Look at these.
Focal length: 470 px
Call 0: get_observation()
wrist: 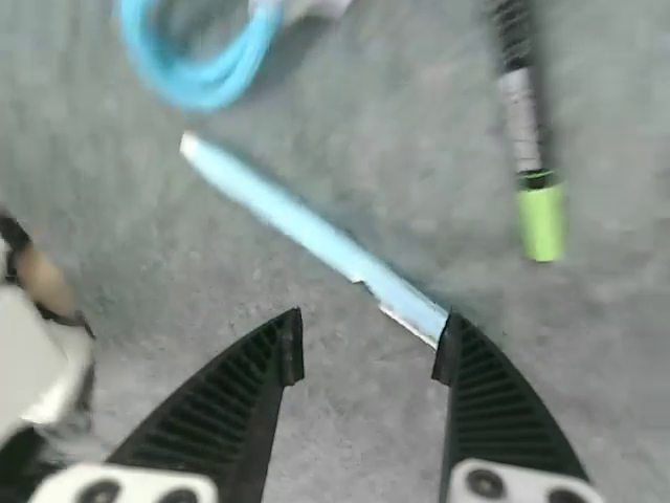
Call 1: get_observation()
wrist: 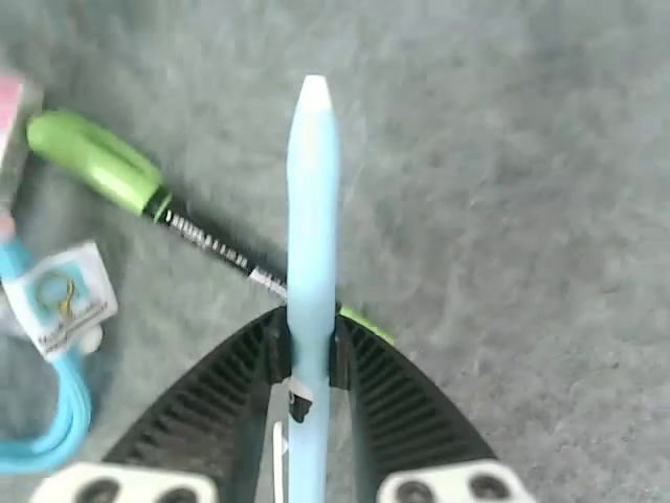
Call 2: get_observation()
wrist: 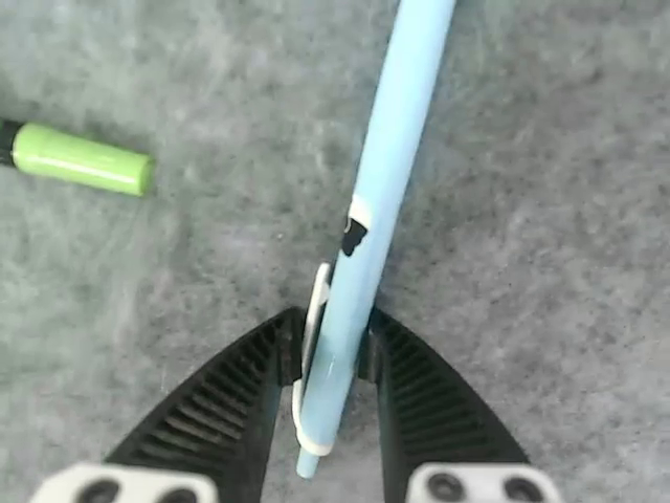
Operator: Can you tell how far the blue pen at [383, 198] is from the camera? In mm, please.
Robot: Approx. 101 mm.
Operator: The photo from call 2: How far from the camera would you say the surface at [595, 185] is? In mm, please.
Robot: Approx. 114 mm.
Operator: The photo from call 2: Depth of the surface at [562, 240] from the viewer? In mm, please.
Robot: Approx. 118 mm.
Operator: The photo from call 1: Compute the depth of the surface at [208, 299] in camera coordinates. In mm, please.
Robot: Approx. 175 mm.
